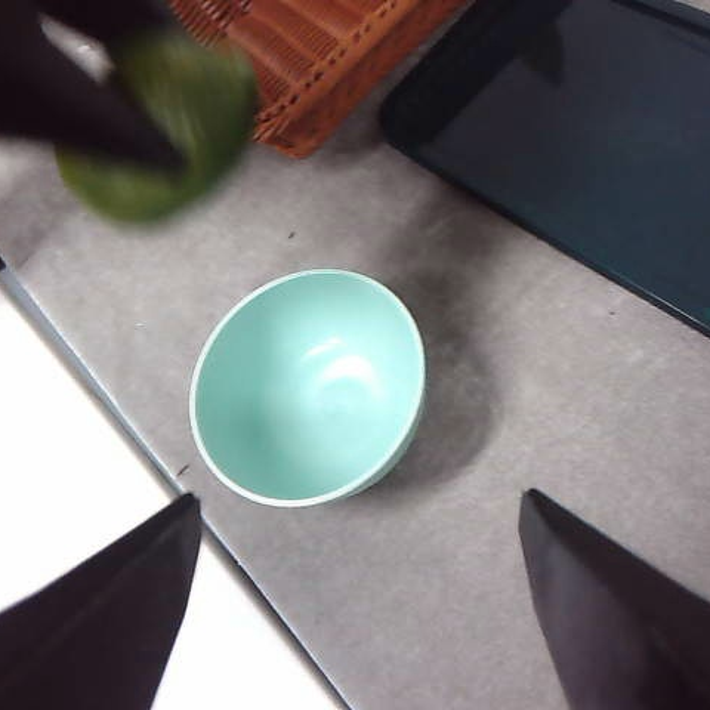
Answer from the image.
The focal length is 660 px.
Which lateral side of the fingertips, as seen in the photo, is the wicker basket at pixel (x=306, y=80) on?
left
If you start at the wicker basket at pixel (x=306, y=80) and move toward the teal bowl at pixel (x=306, y=391) in the picture, do you go down or up?
down
which way do i move the gripper sideways to line up with the teal bowl at pixel (x=306, y=391)?
left
Say the robot moves its gripper 200 mm forward in the direction it's pointing. Would the fingertips end up short of where they'd be level with the wicker basket at pixel (x=306, y=80)? Answer yes or no.
yes
